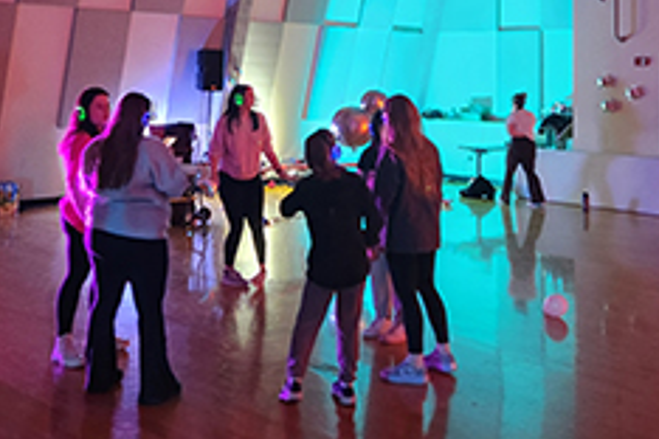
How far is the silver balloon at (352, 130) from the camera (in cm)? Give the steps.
Endpoints: (352, 106), (352, 148)
Physical size ≈ 25.9 cm
Size in the image = 148 − 106 = 42 px
Focal length ≈ 910 px
Distance from the camera = focal length × physical size / size in the image = 910 × 25.9 / 42 = 561.2 cm
